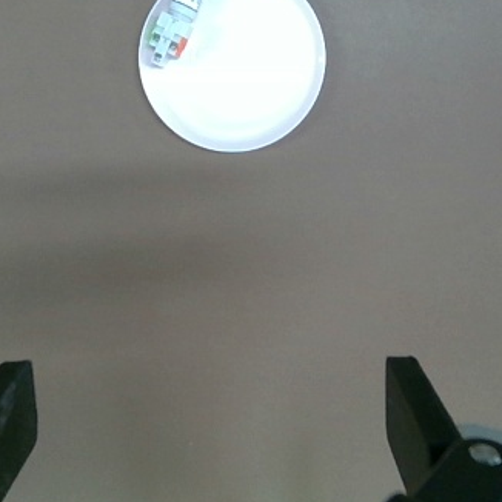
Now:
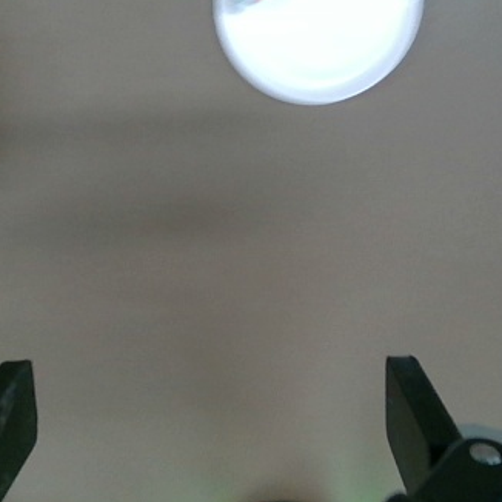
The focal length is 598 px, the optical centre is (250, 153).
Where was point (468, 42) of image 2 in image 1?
[373, 94]
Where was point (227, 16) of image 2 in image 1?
[148, 70]
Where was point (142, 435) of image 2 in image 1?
[68, 487]
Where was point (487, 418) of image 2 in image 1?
hidden
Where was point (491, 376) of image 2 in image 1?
hidden
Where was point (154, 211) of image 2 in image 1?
[80, 258]
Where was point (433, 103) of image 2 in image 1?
[343, 151]
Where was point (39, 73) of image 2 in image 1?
out of view
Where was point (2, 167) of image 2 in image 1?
out of view
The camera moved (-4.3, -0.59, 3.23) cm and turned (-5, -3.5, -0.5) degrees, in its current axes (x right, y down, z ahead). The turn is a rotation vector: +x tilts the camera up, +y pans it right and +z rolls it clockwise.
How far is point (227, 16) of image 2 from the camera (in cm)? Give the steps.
Same point in image 1: (148, 70)
Lens distortion: small
Without the rotation = (148, 70) rotated by (5, 3.5, 0.5) degrees = (185, 16)
Shift in x = 185 − 227 = -42 px
Pixels from centre = 185 − 250 = -65 px
Depth = (focal length × move right − pixels from centre × move ahead) ÷ shift = (598 × (-4.3) − (-65) × 3.23) ÷ (-42) = (-2571.4 − (-209.95)) ÷ (-42) = -2361.45 ÷ (-42) = 56.2 cm
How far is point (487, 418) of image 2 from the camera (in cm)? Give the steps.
Same point in image 1: hidden, so can't triangulate
Estimated depth ≈ 64.2 cm
